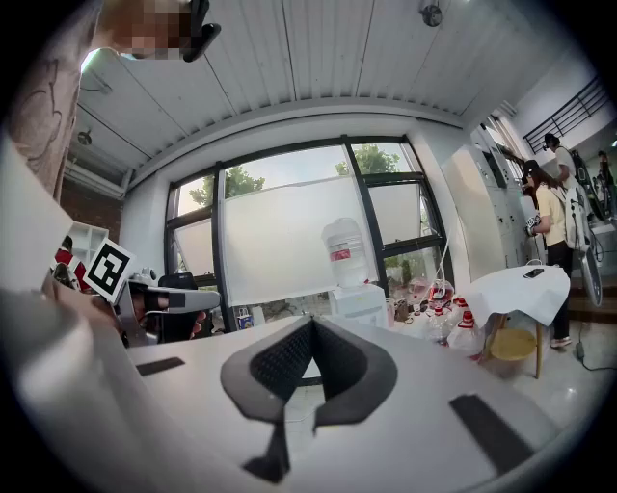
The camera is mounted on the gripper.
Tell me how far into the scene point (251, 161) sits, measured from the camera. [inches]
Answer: 65.1 in.
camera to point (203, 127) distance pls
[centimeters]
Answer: 125.7 cm.
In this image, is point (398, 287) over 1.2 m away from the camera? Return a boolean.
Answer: True
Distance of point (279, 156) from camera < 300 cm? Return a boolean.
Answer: True
